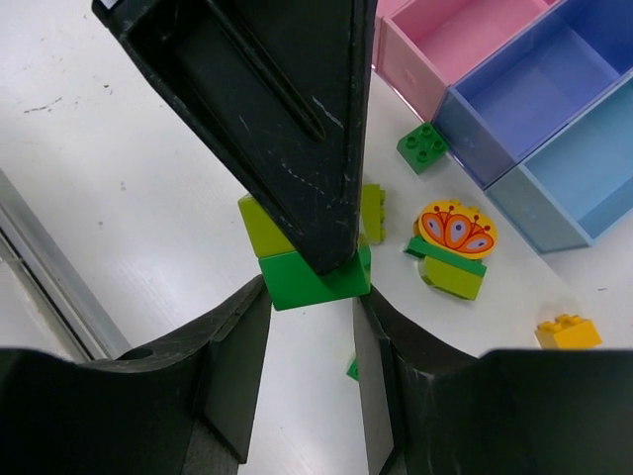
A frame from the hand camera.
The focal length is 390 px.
The depth of point (81, 123) is 38 centimeters.
The straight-line distance between point (75, 131) and point (311, 77) is 38 centimeters.
Measured from the camera, point (311, 77) is 10 centimeters away.
In the real scene, point (81, 123) and point (517, 269) are separated by 43 centimeters, point to point.
The direct distance between point (119, 55) and point (568, 324) works out to 48 centimeters.
Point (568, 324) sits 30 centimeters from the camera.
